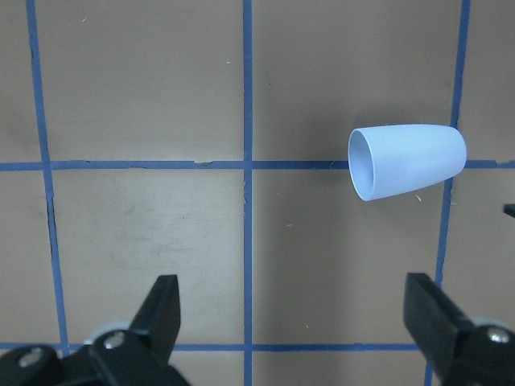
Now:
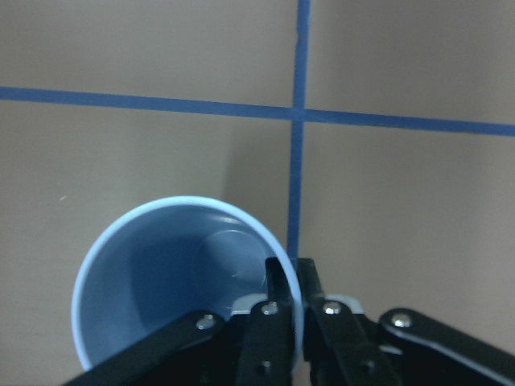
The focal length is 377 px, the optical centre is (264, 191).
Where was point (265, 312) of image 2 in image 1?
on the gripper
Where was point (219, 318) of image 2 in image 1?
on the gripper
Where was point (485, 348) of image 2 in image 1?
on the gripper
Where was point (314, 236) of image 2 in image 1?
[264, 36]
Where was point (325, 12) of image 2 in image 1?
out of view
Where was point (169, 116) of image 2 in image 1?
out of view
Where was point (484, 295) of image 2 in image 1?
[396, 77]
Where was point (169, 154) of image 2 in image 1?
out of view
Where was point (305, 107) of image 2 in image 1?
out of view
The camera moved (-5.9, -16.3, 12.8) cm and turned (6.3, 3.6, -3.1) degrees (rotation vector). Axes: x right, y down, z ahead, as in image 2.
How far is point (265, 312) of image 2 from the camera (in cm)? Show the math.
Same point in image 1: it moves with the camera, so can't triangulate
Depth ≈ 11.5 cm
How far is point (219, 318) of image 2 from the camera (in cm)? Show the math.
Same point in image 1: it moves with the camera, so can't triangulate
Depth ≈ 11.0 cm
